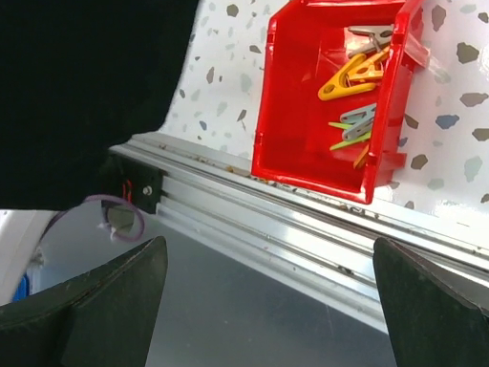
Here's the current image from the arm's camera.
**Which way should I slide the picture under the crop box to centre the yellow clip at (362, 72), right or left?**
left

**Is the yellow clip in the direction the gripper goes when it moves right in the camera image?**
yes

